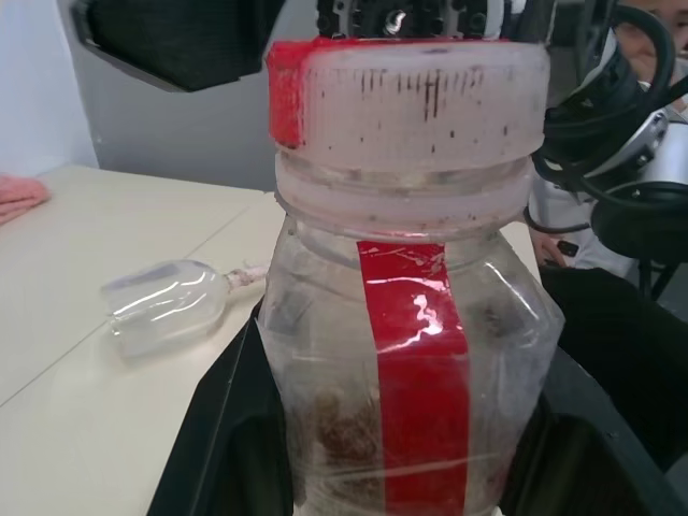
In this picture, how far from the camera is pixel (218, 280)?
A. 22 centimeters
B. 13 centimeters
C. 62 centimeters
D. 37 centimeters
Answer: D. 37 centimeters
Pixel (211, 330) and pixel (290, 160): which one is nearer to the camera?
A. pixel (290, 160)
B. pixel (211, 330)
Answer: A. pixel (290, 160)
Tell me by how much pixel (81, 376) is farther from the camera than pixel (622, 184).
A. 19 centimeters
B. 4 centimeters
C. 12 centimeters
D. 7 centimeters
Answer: D. 7 centimeters
